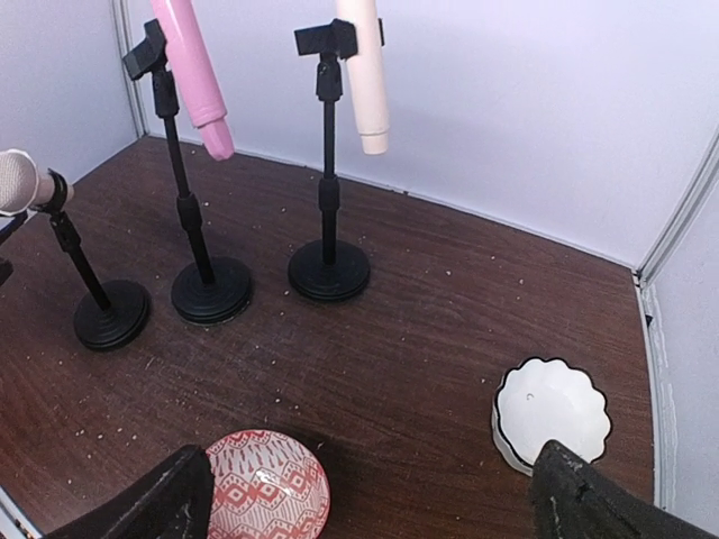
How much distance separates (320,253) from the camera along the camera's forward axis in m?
0.516

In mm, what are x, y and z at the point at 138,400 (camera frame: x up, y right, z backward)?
(-147, -250, -352)

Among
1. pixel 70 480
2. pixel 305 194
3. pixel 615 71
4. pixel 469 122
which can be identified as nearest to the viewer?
pixel 70 480

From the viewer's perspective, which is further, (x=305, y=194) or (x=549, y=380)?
(x=305, y=194)

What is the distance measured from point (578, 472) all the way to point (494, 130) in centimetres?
58.3

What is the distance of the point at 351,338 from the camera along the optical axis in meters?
0.442

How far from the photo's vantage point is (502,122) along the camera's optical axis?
0.549m

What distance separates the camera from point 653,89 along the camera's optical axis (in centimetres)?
41.1

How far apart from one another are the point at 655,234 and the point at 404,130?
49.1 cm

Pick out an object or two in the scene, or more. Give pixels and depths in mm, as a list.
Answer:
- white dish (551, 410): 373 mm

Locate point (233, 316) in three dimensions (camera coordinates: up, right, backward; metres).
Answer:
(-0.060, -0.162, -0.445)

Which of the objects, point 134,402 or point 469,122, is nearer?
point 134,402

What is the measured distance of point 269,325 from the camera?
1.461 feet

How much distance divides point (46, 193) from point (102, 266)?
25.8cm

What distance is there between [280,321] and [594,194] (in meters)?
0.536

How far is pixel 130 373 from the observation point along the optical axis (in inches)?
14.73

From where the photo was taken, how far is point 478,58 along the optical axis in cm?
49.9

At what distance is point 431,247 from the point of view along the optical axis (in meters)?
0.569
